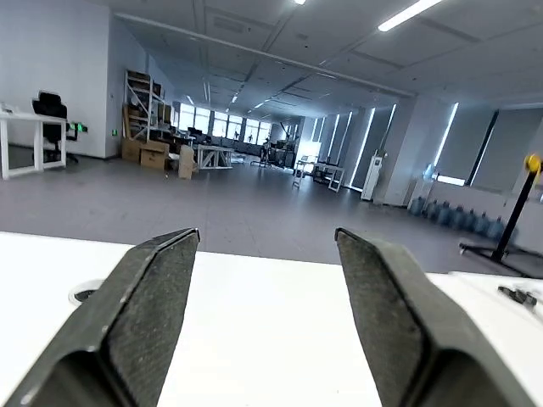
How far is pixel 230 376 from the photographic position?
9.06 inches

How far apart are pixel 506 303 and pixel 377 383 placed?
2.016ft

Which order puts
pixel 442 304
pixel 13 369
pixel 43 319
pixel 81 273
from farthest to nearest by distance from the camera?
pixel 81 273, pixel 43 319, pixel 13 369, pixel 442 304

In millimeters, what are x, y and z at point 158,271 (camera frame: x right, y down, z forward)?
(-29, 14, 69)

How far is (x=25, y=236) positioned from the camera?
38.4cm

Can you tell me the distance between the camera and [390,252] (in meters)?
0.069

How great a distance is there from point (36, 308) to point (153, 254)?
0.960 feet

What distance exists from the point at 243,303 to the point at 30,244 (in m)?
0.318

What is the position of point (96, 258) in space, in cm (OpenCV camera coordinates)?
(-24.4, 5.4, 36.7)

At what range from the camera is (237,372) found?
0.237m

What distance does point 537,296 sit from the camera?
1.761 ft

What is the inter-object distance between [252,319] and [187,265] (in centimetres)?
24.1

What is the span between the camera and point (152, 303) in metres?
0.066

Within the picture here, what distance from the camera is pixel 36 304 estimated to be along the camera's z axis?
0.264 metres

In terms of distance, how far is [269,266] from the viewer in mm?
443

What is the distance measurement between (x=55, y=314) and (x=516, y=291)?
780 mm

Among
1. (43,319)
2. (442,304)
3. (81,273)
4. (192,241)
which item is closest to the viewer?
(442,304)

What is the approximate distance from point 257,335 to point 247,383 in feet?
0.201

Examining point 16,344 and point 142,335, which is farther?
point 16,344

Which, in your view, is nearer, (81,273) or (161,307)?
(161,307)

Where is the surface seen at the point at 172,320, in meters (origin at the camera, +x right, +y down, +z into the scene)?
(-0.029, 0.031, 0.079)

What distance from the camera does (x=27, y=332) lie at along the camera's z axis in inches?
9.08

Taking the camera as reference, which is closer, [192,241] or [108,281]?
[108,281]
